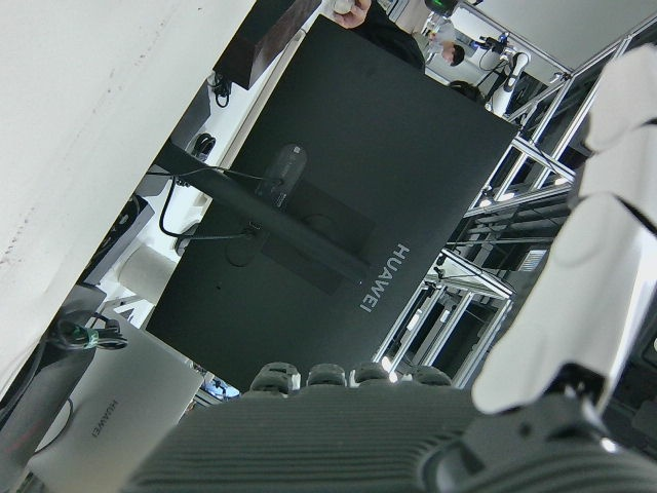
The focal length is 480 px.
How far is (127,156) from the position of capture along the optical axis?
433mm

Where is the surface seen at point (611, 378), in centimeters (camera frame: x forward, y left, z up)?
(10.0, -5.9, -2.7)

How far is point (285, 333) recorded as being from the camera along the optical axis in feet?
2.276

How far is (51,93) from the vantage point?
296 millimetres

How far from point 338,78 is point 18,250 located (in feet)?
1.490

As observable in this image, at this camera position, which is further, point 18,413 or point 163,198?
point 163,198

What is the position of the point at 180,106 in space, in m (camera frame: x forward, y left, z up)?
(0.471, 0.149, 0.142)

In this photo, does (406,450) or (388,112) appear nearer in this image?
(406,450)

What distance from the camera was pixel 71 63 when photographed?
0.974ft

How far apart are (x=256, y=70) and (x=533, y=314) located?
59.5 centimetres

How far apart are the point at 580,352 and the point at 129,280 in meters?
0.830

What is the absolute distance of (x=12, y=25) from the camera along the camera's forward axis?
242 millimetres

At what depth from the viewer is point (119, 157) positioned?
16.55 inches

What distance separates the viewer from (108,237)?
655 mm

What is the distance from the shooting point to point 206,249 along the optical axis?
69.7 cm

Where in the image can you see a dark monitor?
[339,236]

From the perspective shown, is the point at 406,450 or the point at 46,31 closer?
the point at 406,450

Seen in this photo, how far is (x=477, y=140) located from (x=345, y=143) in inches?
7.05
